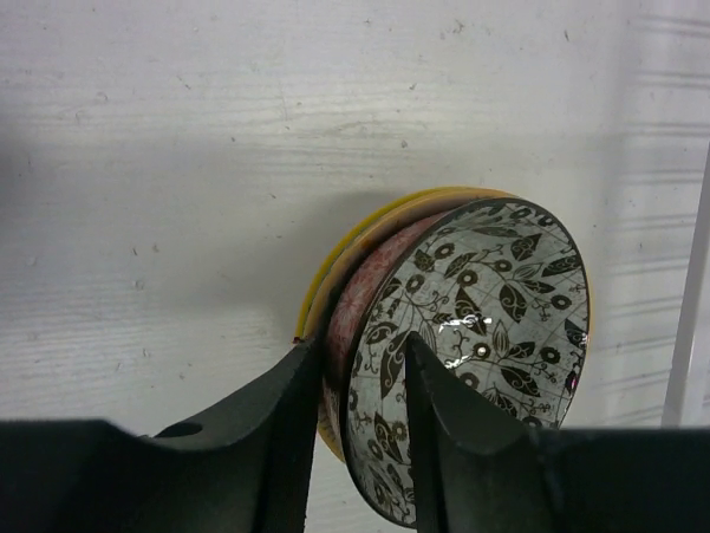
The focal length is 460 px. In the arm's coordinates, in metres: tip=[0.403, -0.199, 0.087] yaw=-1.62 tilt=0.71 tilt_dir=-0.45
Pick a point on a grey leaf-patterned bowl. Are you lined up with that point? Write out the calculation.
Grey leaf-patterned bowl: at (487, 278)
Going straight down, the gripper lands at: (313, 308)
Error right in the image ~ 0.066 m
Error up in the image ~ 0.019 m
Image right, in the arm's axes = (cos(yaw), sin(yaw)) = (cos(-1.62), sin(-1.62)) = (-0.049, -0.999)
Image up, in the arm's axes = (-sin(yaw), cos(yaw)) = (0.999, -0.049)
Move = error right * image right + error up * image up = 0.066 * (-0.049, -0.999) + 0.019 * (0.999, -0.049) = (0.016, -0.067) m
New position = tip + move = (0.403, -0.199) + (0.016, -0.067) = (0.419, -0.266) m
Length of the move = sqrt(0.016**2 + (-0.067)**2) = 0.069 m
Lined up (within 0.02 m)? 0.069 >= 0.02, so no
